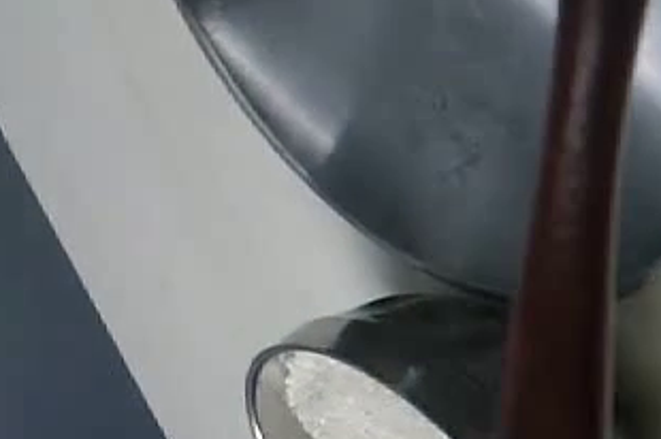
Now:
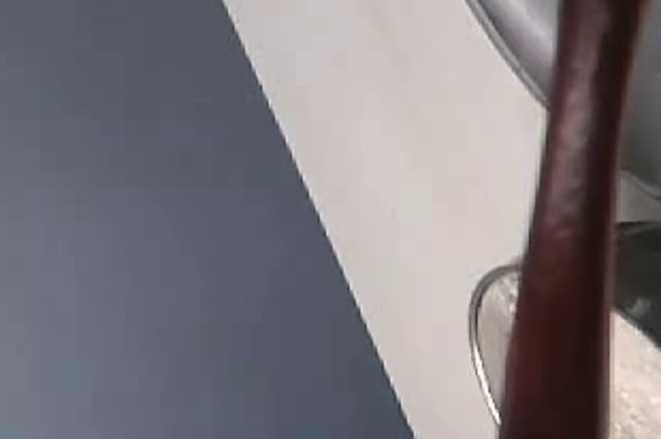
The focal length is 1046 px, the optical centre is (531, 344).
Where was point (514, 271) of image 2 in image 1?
[289, 349]
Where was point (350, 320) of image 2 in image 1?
[126, 392]
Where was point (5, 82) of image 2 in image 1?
out of view
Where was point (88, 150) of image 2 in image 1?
out of view
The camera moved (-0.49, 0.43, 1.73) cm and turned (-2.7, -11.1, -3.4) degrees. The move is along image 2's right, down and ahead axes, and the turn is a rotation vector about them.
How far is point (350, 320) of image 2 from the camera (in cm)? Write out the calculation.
In image 1: (126, 392)
Lens distortion: small
Corrected for the turn = (126, 392) rotated by (2.7, 11.1, 3.4) degrees = (345, 324)
Disparity in x = 345 - 350 = -5 px, too small to triangulate
Depth by eye ≈ 99.5 cm
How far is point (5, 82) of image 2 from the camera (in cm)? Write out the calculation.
In image 1: out of view, so can't triangulate
Depth by eye ≈ 74.3 cm
